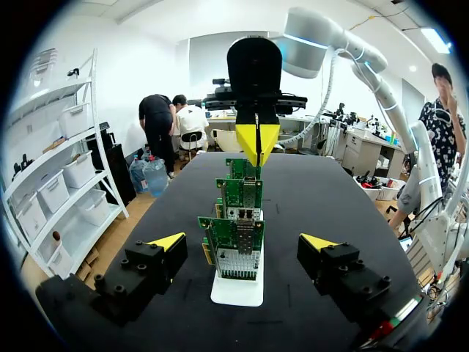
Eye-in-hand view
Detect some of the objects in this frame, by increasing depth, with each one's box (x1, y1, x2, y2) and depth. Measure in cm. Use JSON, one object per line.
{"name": "green circuit board", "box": [198, 217, 265, 280], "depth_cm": 16.0}
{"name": "white plastic stand", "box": [210, 241, 264, 307], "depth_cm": 19.4}
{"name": "green circuit board", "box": [216, 179, 263, 208], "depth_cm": 21.8}
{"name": "green circuit board", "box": [226, 158, 261, 180], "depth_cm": 28.1}
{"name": "clear plastic water jug", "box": [143, 155, 168, 197], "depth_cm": 158.0}
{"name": "clear plastic water jug", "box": [129, 155, 149, 193], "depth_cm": 168.7}
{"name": "office chair", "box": [179, 131, 202, 170], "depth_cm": 210.2}

